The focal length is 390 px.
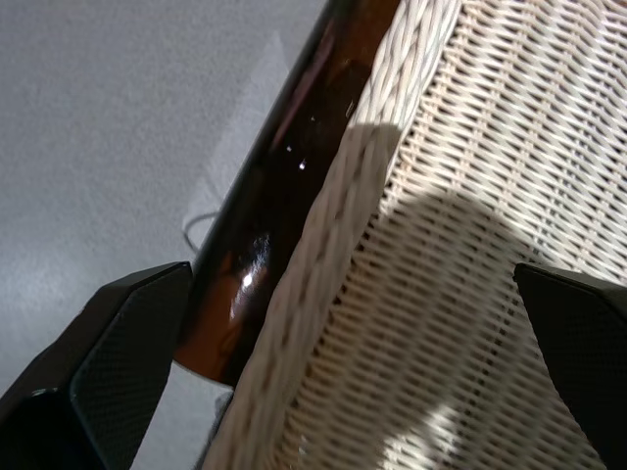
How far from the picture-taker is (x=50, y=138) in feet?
1.51

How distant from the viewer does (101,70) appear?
463 millimetres

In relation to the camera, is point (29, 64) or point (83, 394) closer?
point (83, 394)

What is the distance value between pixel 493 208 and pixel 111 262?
46.2 cm

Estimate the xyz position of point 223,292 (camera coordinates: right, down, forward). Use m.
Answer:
(-0.037, 0.023, 0.165)

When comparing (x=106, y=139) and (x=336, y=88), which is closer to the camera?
(x=336, y=88)

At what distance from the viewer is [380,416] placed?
163mm

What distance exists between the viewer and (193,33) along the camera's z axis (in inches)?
18.42

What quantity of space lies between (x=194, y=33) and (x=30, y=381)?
0.50 meters

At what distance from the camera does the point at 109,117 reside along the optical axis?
464 mm

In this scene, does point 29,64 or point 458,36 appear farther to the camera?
point 29,64

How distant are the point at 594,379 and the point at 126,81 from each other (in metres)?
0.53

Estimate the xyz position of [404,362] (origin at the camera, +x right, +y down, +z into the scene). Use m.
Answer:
(0.040, 0.053, 0.164)

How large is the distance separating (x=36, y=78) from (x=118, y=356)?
0.53 metres

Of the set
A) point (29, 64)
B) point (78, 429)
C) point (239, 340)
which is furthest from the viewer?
point (29, 64)

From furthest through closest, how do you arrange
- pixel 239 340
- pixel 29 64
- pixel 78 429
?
pixel 29 64, pixel 239 340, pixel 78 429

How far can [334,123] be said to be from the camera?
0.17 metres

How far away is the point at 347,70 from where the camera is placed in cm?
17.0

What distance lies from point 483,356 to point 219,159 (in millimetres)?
405

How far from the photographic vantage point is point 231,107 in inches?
18.97

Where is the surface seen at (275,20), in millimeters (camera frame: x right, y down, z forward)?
(-44, -274, 479)

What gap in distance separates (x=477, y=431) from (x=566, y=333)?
0.10m

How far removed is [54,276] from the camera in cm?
47.6
